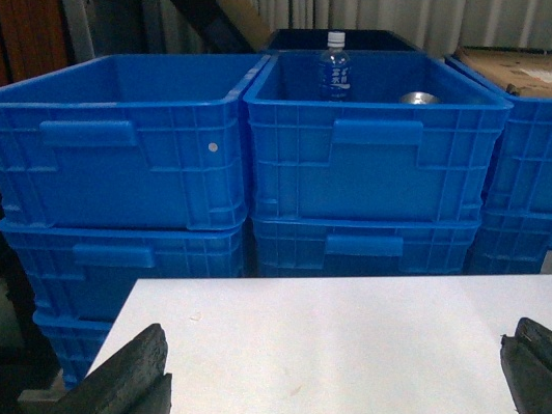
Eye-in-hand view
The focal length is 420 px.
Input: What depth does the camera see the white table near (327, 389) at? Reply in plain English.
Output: Estimated at 14.9 inches.
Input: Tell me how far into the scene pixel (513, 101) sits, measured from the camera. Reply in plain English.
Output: That's 20.0 inches.
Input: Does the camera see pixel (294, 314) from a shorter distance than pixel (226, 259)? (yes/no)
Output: Yes.
